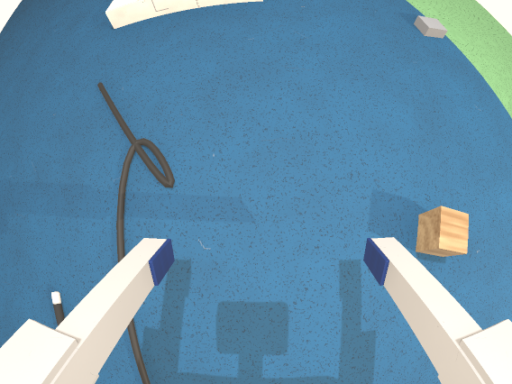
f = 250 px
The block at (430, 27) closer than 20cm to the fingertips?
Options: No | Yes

No

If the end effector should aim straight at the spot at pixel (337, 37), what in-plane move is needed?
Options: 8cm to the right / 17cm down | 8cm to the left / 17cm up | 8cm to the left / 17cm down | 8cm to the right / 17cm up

8cm to the right / 17cm up

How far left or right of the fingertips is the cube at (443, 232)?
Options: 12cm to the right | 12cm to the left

12cm to the right

